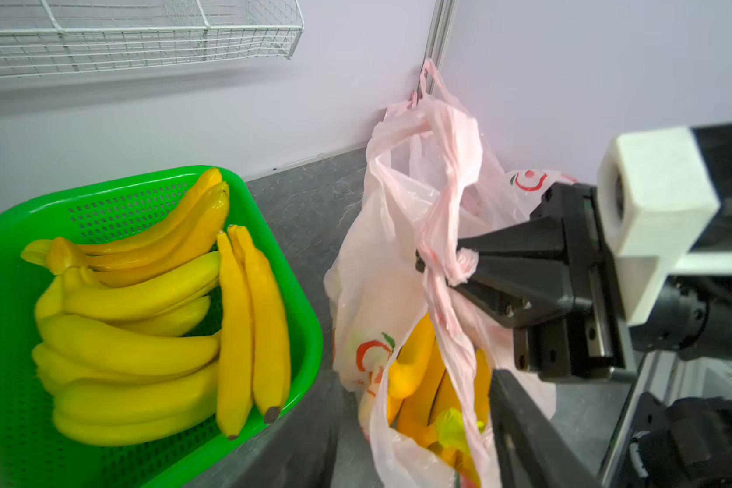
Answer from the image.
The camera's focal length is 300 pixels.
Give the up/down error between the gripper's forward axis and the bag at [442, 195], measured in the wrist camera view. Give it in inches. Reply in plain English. In the end effector frame, the vertical misalignment between the approach axis and the bag is 1.5 in up.
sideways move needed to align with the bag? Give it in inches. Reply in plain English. With respect to the gripper tips, the lateral displacement of the bag is 0.6 in to the right.
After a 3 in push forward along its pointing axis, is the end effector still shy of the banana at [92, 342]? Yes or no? yes
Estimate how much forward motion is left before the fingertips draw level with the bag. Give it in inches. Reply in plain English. The forward offset of the bag from the gripper's fingertips along the approach axis is 2.4 in.
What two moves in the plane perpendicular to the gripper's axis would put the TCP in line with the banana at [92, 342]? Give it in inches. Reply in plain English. Aligning the claw with the banana at [92, 342] in the tool frame takes 11.6 in to the left and 5.1 in down.
